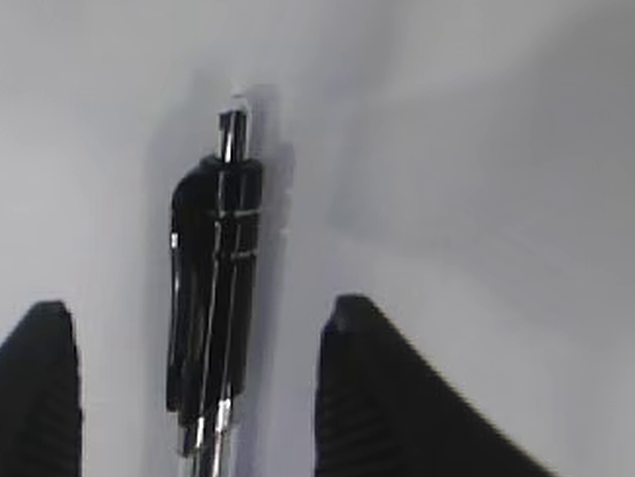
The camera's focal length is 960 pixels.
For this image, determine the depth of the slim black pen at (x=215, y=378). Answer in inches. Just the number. 6.9
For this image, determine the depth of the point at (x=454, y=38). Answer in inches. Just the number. 6.7
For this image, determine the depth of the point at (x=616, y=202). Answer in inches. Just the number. 7.1
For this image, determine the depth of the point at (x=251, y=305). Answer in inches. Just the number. 7.0
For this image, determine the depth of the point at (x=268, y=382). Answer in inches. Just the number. 7.4
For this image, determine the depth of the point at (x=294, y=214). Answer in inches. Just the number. 7.0
